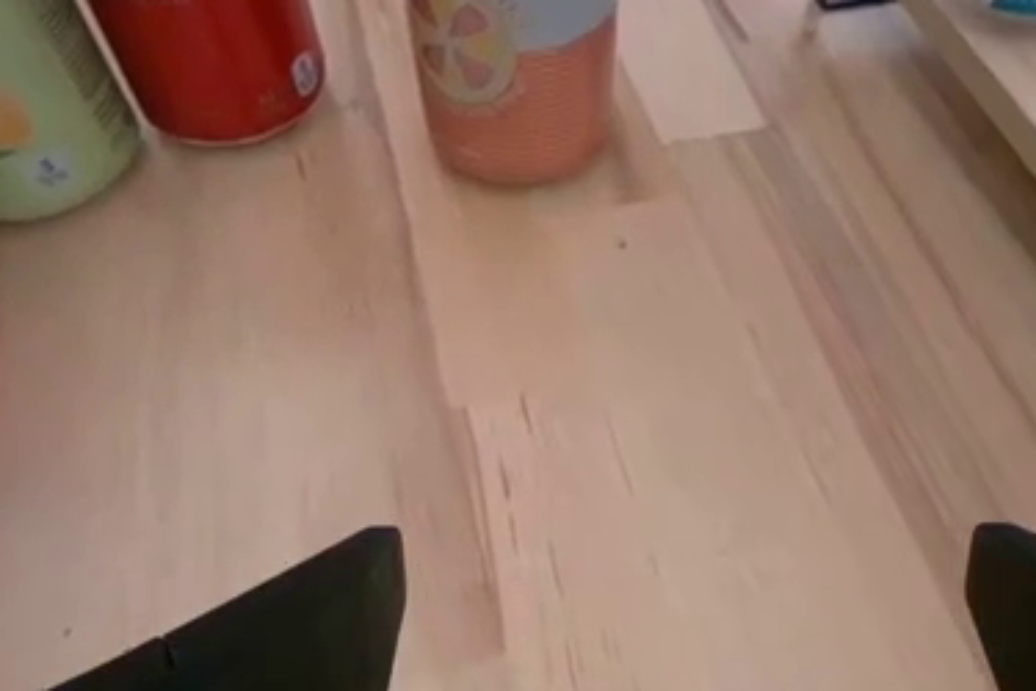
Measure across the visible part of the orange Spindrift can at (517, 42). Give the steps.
Real span ≈ 6.1 cm
Opposite edges: (413, 42), (614, 42)
Apparent span = 614 - 413 = 201 px
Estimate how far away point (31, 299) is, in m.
0.274
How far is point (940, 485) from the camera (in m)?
0.249
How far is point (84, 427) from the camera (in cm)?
25.0
